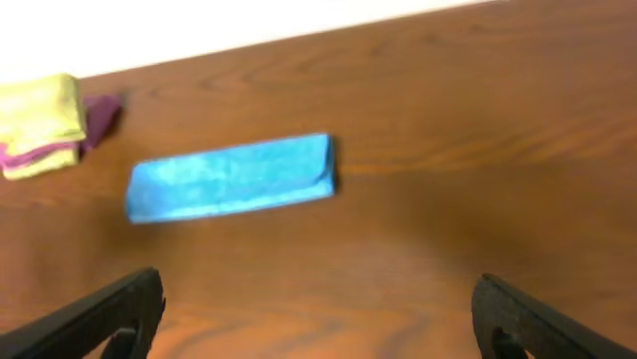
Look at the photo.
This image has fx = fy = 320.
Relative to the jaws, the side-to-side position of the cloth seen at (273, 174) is 5.8 centimetres to the left.
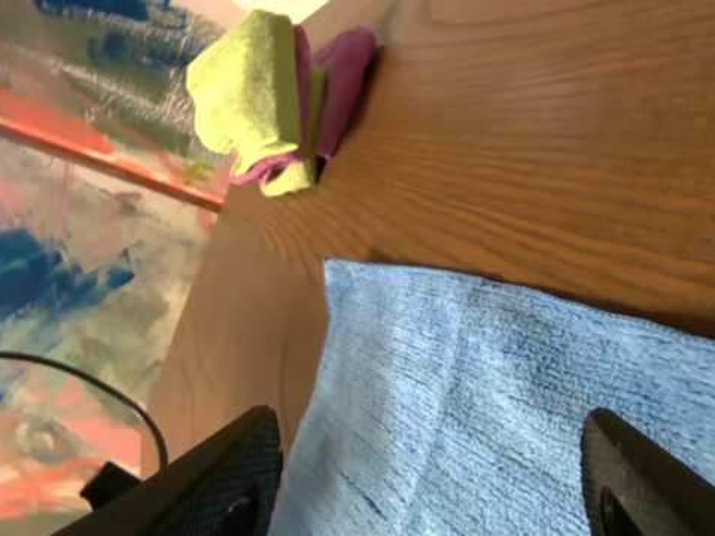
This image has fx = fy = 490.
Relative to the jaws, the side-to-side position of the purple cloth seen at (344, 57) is 7.9 centimetres to the left.
